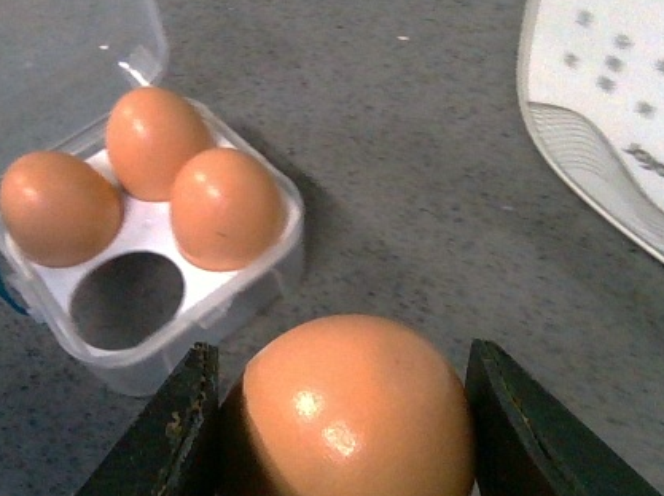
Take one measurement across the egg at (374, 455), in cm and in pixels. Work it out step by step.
Actual size ≈ 3.6 cm
Endpoints: (222, 455), (473, 455)
Size in the image = 473 - 222 = 251 px
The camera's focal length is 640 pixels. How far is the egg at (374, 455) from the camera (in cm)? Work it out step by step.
Depth = focal length × actual size / size in the image = 640 × 3.6 / 251 = 9.2 cm
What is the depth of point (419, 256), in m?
0.26
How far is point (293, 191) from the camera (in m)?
0.24
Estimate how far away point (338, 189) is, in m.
0.29
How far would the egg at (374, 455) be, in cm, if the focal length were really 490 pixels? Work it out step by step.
Depth = focal length × actual size / size in the image = 490 × 3.6 / 251 = 7.0 cm
